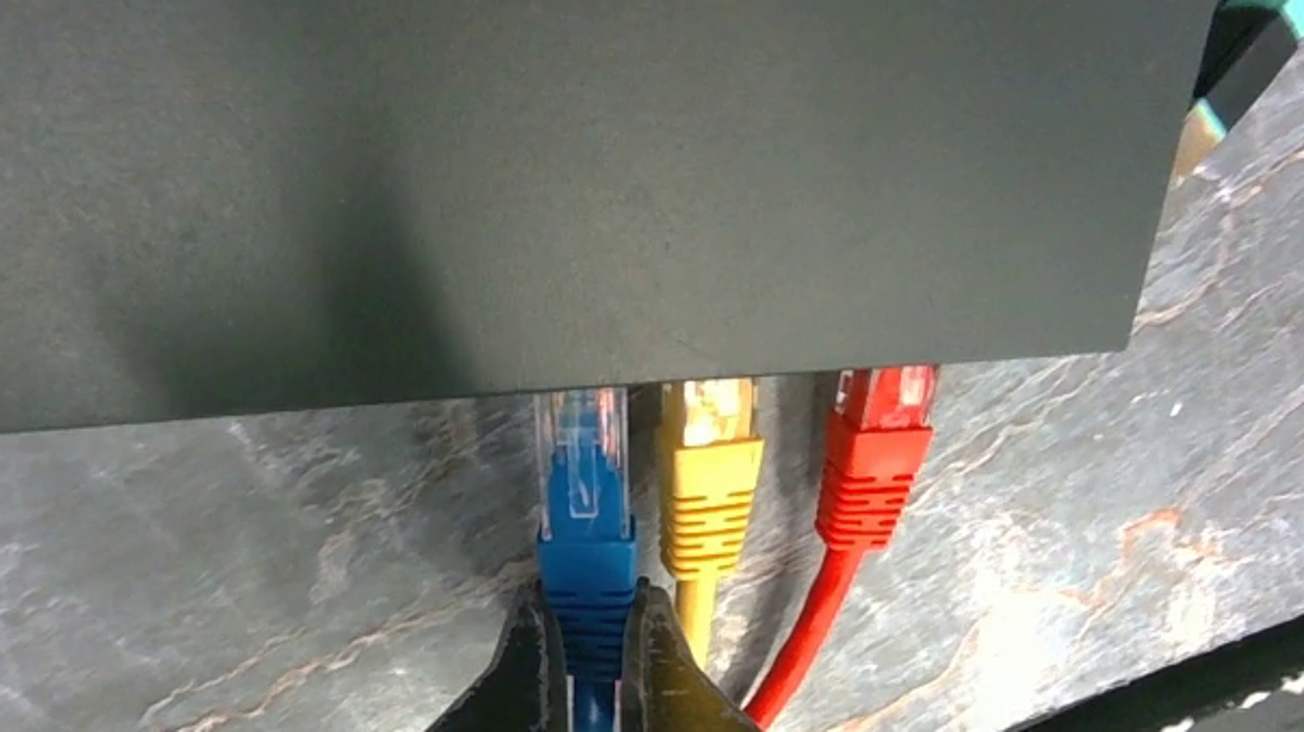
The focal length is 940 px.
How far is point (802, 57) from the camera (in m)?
0.099
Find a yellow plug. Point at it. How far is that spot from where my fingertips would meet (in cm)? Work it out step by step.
Where the fingertips would meet: pixel (600, 609), depth ≈ 14.9 cm
Yellow plug: pixel (709, 440), depth ≈ 12.9 cm
Forward = object depth − fingertip depth = 12.9 − 14.9 = -2.0 cm
Right of the fingertips ≈ 1.5 cm
Down from the fingertips ≈ -2.6 cm
Distance = √(forward² + right² + down²) = √((-2.0)² + 1.5² + (-2.6)²) = 3.6 cm
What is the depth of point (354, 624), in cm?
14.5
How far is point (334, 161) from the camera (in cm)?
9.3
